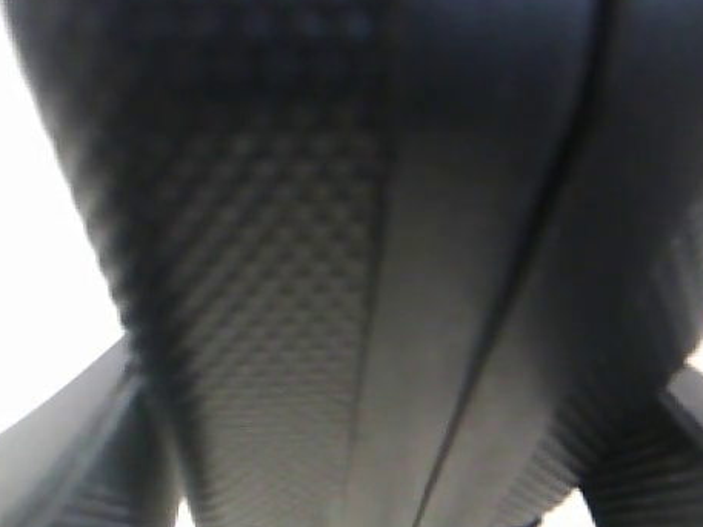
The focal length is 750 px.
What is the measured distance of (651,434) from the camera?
3.49 inches

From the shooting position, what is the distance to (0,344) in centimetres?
30.6

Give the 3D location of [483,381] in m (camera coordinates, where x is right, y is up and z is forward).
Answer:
(0.013, -0.012, 0.076)

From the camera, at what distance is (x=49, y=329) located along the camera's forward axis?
11.89 inches

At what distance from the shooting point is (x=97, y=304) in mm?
303

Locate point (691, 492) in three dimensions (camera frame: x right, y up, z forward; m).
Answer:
(0.036, -0.024, 0.082)

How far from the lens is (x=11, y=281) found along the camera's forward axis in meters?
0.323

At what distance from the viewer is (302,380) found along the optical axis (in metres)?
0.073

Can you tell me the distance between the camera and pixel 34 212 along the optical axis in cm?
34.3

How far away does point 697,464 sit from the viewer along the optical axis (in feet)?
0.266

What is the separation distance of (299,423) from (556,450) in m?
0.032

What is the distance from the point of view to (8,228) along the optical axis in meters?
0.342

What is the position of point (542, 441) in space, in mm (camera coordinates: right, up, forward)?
(22, -20, 88)
